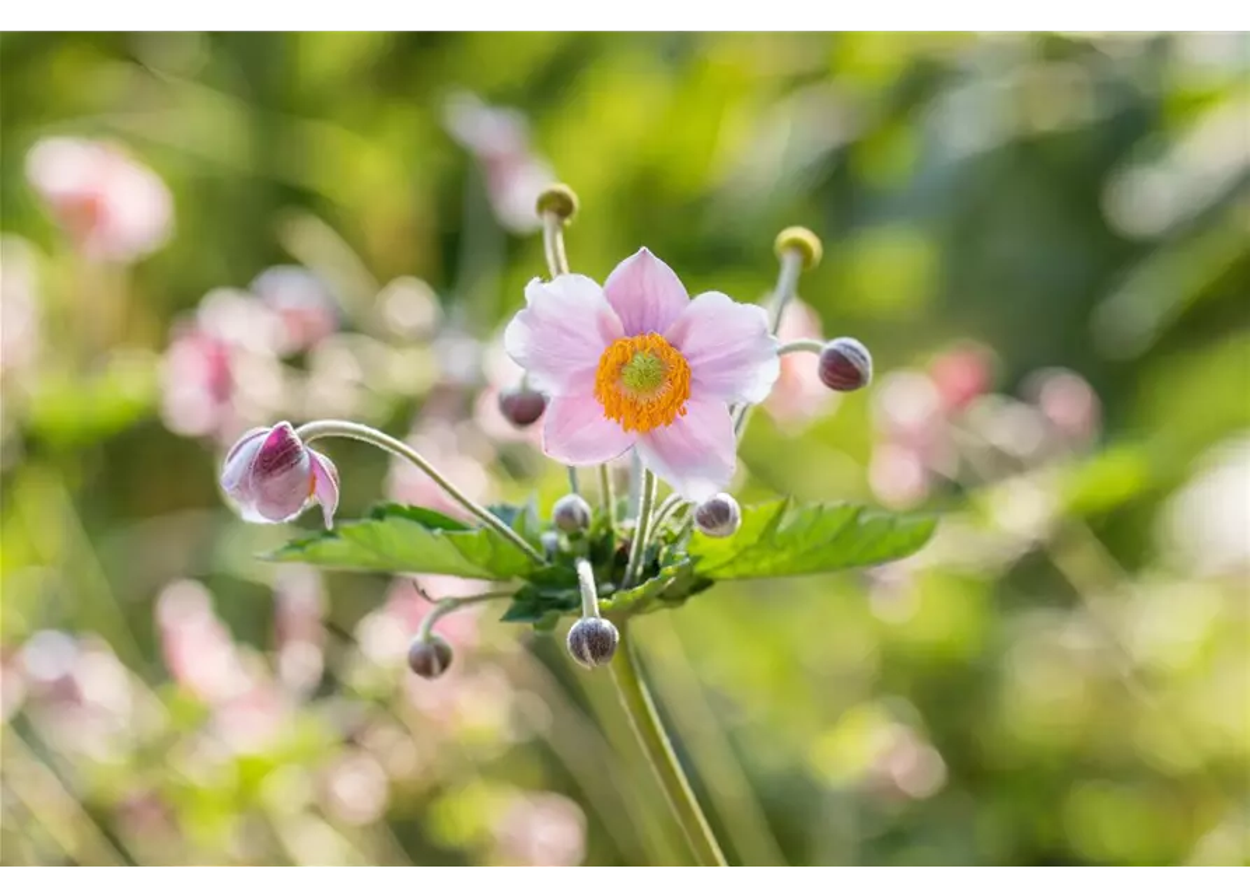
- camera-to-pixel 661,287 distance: 15.0 inches
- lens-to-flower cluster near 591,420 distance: 15.1 inches
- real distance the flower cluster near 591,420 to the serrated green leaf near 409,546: 1.7 inches
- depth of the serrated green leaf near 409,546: 15.2 inches
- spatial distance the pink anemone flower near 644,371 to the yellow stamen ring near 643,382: 0.1 inches
